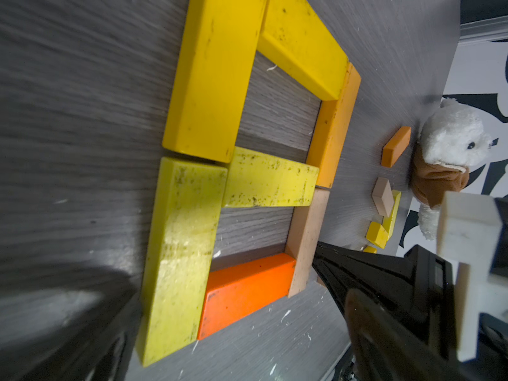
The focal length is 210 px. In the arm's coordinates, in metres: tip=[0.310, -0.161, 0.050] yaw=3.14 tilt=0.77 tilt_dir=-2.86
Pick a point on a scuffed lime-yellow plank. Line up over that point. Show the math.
Scuffed lime-yellow plank: at (190, 187)
Spot straight below the gripper: (208, 278)
Error right in the picture ≈ -0.008 m
Error up in the picture ≈ 0.048 m
Picture right, in the arm's axes = (cos(yaw), sin(yaw)) = (cos(3.14), sin(3.14)) = (-1.000, 0.002)
Picture up, in the arm's axes = (-sin(yaw), cos(yaw)) = (-0.002, -1.000)
Move = error right × picture right + error up × picture up = -0.008 × (-1.000, 0.002) + 0.048 × (-0.002, -1.000) = (0.008, -0.048) m
New position = tip + move = (0.310, -0.161) + (0.008, -0.048) = (0.318, -0.209) m
Length of the move = √(0.008² + (-0.048)²) = 0.049 m
Lined up before moving (within 0.02 m)? 0.049 ≥ 0.02, so no
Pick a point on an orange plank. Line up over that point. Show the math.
Orange plank: at (243, 287)
Spot straight below the gripper: (208, 278)
Error right in the picture ≈ 0.026 m
Error up in the picture ≈ -0.021 m
Picture right, in the arm's axes = (cos(yaw), sin(yaw)) = (cos(3.14), sin(3.14)) = (-1.000, 0.002)
Picture up, in the arm's axes = (-sin(yaw), cos(yaw)) = (-0.002, -1.000)
Move = error right × picture right + error up × picture up = 0.026 × (-1.000, 0.002) + (-0.021) × (-0.002, -1.000) = (-0.026, 0.021) m
New position = tip + move = (0.310, -0.161) + (-0.026, 0.021) = (0.284, -0.140) m
Length of the move = √((-0.026)² + 0.021²) = 0.033 m
Lined up before moving (within 0.02 m)? 0.033 ≥ 0.02, so no
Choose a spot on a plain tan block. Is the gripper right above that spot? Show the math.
Plain tan block: at (307, 220)
Spot straight below the gripper: (208, 278)
Error right in the picture ≈ 0.095 m
Error up in the picture ≈ 0.001 m
Picture right, in the arm's axes = (cos(yaw), sin(yaw)) = (cos(3.14), sin(3.14)) = (-1.000, 0.002)
Picture up, in the arm's axes = (-sin(yaw), cos(yaw)) = (-0.002, -1.000)
Move = error right × picture right + error up × picture up = 0.095 × (-1.000, 0.002) + 0.001 × (-0.002, -1.000) = (-0.095, -0.001) m
New position = tip + move = (0.310, -0.161) + (-0.095, -0.001) = (0.215, -0.162) m
Length of the move = √((-0.095)² + (-0.001)²) = 0.095 m
Lined up (within 0.02 m)? 0.095 ≥ 0.02, so no
